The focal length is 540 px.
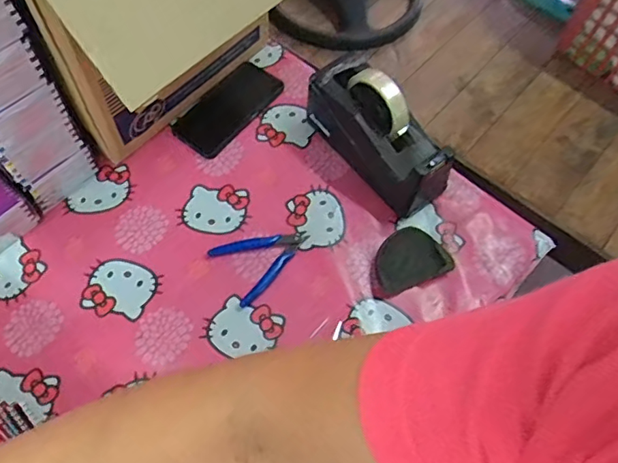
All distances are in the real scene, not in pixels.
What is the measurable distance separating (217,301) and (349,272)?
0.164 metres

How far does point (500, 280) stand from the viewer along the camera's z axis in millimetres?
664

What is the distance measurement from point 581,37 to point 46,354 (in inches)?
50.60

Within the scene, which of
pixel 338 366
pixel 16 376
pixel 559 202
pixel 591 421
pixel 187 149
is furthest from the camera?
pixel 559 202

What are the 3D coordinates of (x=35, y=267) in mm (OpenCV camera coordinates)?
(-333, 44, 629)

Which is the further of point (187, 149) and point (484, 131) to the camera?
point (484, 131)

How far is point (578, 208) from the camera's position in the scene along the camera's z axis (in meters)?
1.156

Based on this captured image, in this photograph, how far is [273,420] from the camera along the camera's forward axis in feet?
0.965

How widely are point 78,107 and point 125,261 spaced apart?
190 millimetres

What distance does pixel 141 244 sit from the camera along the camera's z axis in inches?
25.78

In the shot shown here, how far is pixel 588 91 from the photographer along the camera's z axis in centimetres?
131.3

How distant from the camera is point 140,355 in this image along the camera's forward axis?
596 millimetres

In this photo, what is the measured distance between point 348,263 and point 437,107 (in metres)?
0.610

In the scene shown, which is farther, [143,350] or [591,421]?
[143,350]

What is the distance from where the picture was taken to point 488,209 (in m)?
0.705

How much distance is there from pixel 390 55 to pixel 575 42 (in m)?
0.430

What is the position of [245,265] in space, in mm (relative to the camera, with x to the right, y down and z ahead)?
(-79, 42, 655)

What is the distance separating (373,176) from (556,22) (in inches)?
35.90

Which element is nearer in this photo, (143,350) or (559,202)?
(143,350)

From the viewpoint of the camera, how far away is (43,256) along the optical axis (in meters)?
0.637

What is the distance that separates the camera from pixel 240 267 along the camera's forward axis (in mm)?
654

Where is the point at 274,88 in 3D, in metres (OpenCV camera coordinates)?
(-0.051, -0.208, 0.776)

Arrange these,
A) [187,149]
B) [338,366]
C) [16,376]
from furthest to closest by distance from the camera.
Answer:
[187,149], [16,376], [338,366]
